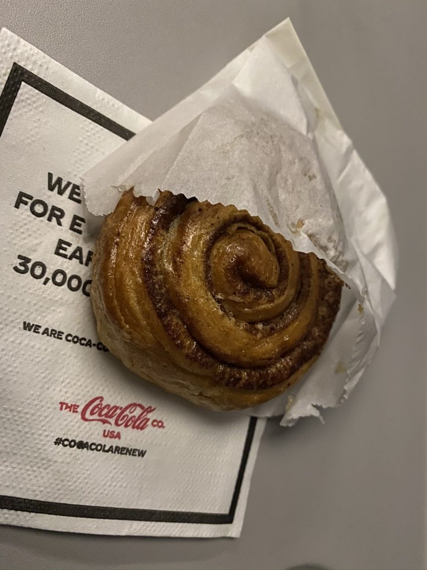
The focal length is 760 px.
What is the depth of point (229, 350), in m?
0.212
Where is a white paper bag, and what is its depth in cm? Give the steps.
Position in the image: (279, 185)
Opposite edges: (205, 85), (376, 347)
Apparent size = √((376 − 205)² + (347 − 85)²) = 313 px
True size ≈ 9.4 cm
Distance from the camera = focal length × true size / apparent size = 760 × 9.4 / 313 = 22.8 cm
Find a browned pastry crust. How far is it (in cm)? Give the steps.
Position in the image: (208, 300)
Opposite edges: (95, 248), (319, 351)
Apparent size = √((319 − 95)² + (351 − 248)²) = 247 px
True size ≈ 6.8 cm
Distance from the camera = focal length × true size / apparent size = 760 × 6.8 / 247 = 20.9 cm
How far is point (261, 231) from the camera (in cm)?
22.1
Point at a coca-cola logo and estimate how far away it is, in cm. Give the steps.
Position in the image: (117, 413)
Opposite edges: (81, 409), (162, 422)
Apparent size = √((162 − 81)² + (422 − 409)²) = 82 px
True size ≈ 2.4 cm
Distance from the camera = focal length × true size / apparent size = 760 × 2.4 / 82 = 22.2 cm
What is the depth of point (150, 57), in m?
0.237
